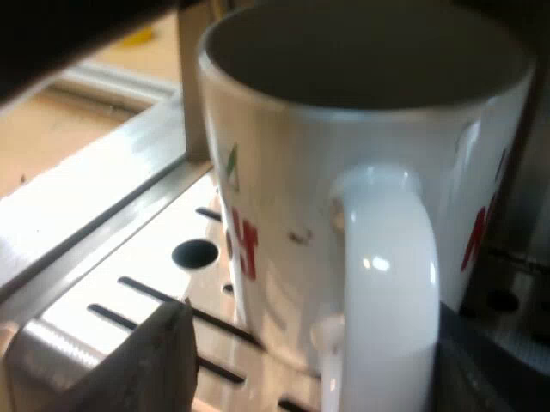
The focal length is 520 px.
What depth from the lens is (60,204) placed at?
0.812 feet

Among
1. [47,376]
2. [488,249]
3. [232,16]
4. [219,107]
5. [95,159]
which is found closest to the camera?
[219,107]

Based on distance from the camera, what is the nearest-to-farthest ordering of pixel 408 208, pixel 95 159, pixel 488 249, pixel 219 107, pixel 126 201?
pixel 408 208, pixel 219 107, pixel 488 249, pixel 126 201, pixel 95 159

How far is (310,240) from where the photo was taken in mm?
126

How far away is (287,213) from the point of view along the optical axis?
0.125 metres

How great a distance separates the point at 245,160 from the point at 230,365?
0.258 feet

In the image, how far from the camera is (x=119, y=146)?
0.286 metres

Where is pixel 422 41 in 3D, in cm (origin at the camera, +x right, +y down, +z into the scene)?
(4.1, -5.0, 15.3)

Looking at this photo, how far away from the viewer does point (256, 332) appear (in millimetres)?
174

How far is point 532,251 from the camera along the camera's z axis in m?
0.199

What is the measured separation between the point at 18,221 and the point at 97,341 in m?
0.092

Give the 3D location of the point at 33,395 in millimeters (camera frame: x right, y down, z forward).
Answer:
(-85, 62, 182)

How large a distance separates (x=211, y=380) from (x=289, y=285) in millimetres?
48

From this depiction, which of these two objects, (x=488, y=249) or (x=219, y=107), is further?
(x=488, y=249)

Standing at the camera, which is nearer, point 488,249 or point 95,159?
point 488,249

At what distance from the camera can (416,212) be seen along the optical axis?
9.9 centimetres

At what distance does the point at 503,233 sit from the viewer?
201 mm

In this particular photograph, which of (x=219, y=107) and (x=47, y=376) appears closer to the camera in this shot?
(x=219, y=107)

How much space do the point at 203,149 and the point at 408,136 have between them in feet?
0.571

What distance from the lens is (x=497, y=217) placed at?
19.8cm

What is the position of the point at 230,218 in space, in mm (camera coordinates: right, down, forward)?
(-14, 1, 146)

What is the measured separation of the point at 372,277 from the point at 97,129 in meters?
0.355

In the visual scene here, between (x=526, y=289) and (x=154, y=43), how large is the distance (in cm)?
45.5
